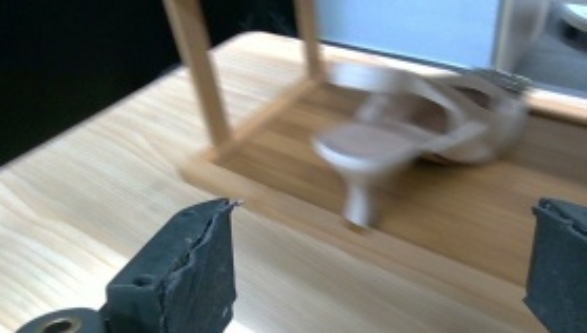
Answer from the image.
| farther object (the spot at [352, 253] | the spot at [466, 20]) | The spot at [466, 20]. |
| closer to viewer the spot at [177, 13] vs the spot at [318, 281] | The spot at [318, 281]. |
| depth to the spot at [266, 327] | 0.256 meters. |
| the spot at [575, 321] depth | 0.080 meters. |
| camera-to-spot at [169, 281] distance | 0.070 meters. |
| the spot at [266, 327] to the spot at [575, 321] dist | 0.200 meters. |
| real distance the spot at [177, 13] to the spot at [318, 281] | 0.198 meters. |
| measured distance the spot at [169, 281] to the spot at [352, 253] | 0.226 meters. |
